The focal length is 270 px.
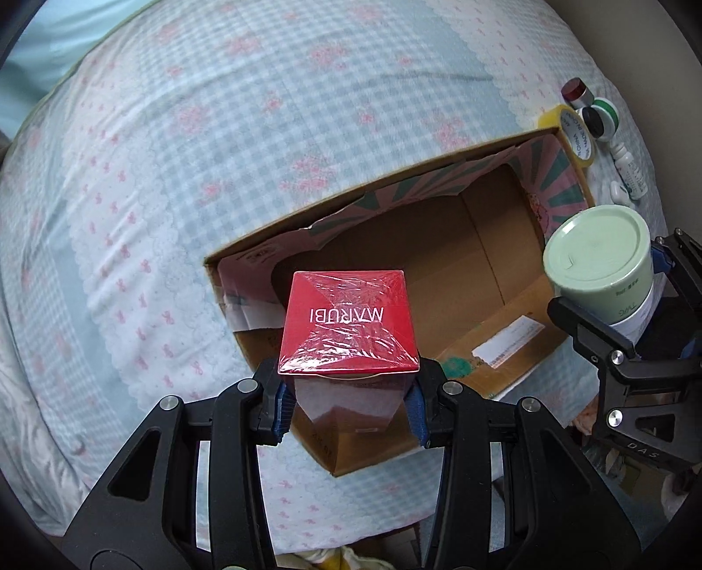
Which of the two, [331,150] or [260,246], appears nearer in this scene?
[260,246]

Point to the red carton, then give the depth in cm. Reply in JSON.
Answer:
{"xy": [345, 324], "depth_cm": 8.2}

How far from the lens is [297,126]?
240 mm

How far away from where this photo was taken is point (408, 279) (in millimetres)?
252

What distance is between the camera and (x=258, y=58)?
0.755ft

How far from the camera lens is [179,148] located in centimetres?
22.7

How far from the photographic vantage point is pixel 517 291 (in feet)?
0.863

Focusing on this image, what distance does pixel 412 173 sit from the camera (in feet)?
0.529

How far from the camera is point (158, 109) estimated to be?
8.63 inches

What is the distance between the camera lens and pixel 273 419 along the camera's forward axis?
6.7 cm

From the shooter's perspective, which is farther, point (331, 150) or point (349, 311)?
point (331, 150)

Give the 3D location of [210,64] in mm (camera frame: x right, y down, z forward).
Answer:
(-170, -248, 224)

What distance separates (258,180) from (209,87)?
0.144 m

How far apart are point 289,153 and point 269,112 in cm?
5.6

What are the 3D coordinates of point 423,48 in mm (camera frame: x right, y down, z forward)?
(92, -280, 249)

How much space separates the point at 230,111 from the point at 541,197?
0.348 meters

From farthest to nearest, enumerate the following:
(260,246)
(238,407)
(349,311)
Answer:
(260,246), (349,311), (238,407)

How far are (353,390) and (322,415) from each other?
0.036 meters
